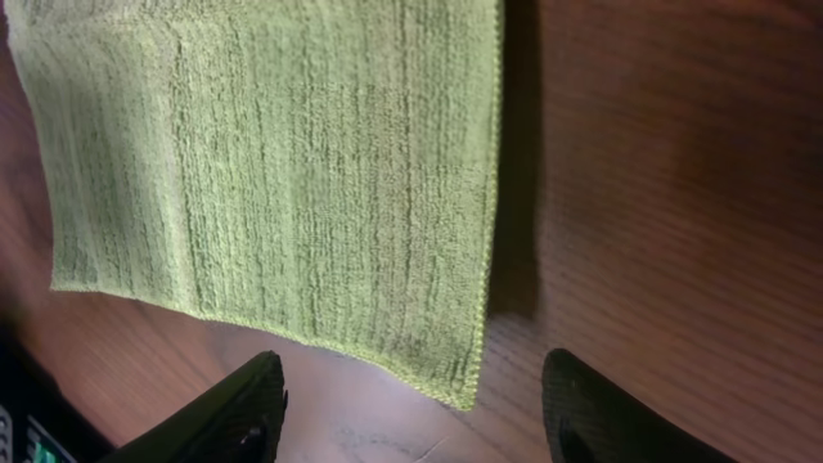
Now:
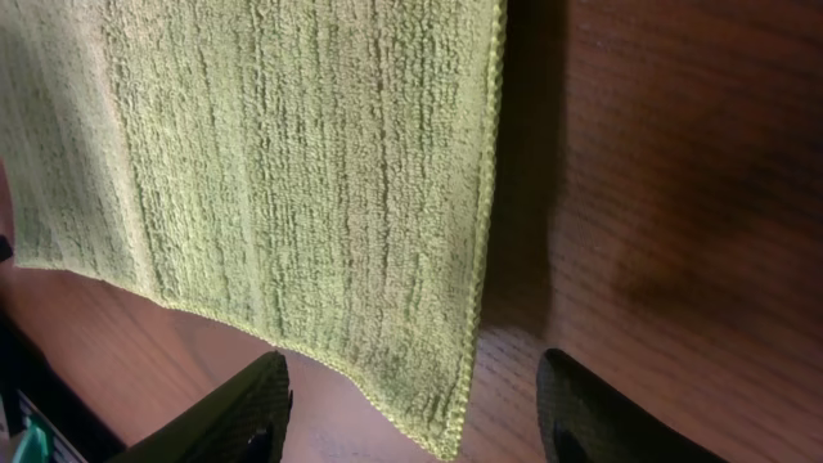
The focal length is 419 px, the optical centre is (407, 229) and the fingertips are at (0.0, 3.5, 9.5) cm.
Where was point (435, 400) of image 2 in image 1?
[455, 364]
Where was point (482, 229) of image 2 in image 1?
[490, 229]
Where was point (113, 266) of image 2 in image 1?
[151, 285]
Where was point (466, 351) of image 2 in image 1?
[478, 323]
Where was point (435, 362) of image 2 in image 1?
[452, 338]
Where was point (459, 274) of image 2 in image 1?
[470, 267]
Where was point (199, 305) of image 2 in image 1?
[235, 315]
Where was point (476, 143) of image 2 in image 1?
[482, 169]
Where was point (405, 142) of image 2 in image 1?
[426, 170]
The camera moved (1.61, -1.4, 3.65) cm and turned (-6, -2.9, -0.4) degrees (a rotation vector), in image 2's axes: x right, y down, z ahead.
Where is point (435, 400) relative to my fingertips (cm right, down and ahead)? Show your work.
Same point in image 1: (455, 364)
Lens distortion: small
Without the rotation = (455, 364) rotated by (6, 2.9, 0.4) degrees = (474, 318)
Shift in y = 318 − 400 = -82 px
Pixels from centre = 318 − 229 = 89 px
Depth = (focal length × move down − pixels from centre × move ahead) ÷ shift = (419 × (-1.4) − 89 × 3.65) ÷ (-82) = (-586.6 − 324.85) ÷ (-82) = -911.45 ÷ (-82) = 11.1 cm
Right of the camera = (x − centre x) × depth ÷ focal length = (435 − 407) × 11.1 ÷ 419 = 0.7 cm
Down from the camera = (y − centre y) × depth ÷ focal length = (400 − 229) × 11.1 ÷ 419 = 4.5 cm
Offset = (right, down, depth) − fingertips = (0.7, 4.5, 11.1) − (0.0, 3.5, 9.5) = (0.7, 1.0, 1.6) cm
Between the fingers? maybe
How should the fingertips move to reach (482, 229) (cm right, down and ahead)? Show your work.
Same point in image 1: (490, 229)
Lens distortion: small
Without the rotation = (490, 229) rotated by (6, 2.9, 0.4) degrees = (513, 185)
Shift in y = 185 − 229 = -44 px
Pixels from centre = 185 − 229 = -44 px
Depth = (focal length × move down − pixels from centre × move ahead) ÷ shift = (419 × (-1.4) − (-44) × 3.65) ÷ (-44) = (-586.6 − (-160.6)) ÷ (-44) = -426 ÷ (-44) = 9.7 cm
Right of the camera = (x − centre x) × depth ÷ focal length = (482 − 407) × 9.7 ÷ 419 = 1.7 cm
Down from the camera = (y − centre y) × depth ÷ focal length = (229 − 229) × 9.7 ÷ 419 = 0.0 cm
Offset = (right, down, depth) − fingertips = (1.7, 0.0, 9.7) − (0.0, 3.5, 9.5) = (1.7, -3.5, 0.2) cm
Between the fingers? no
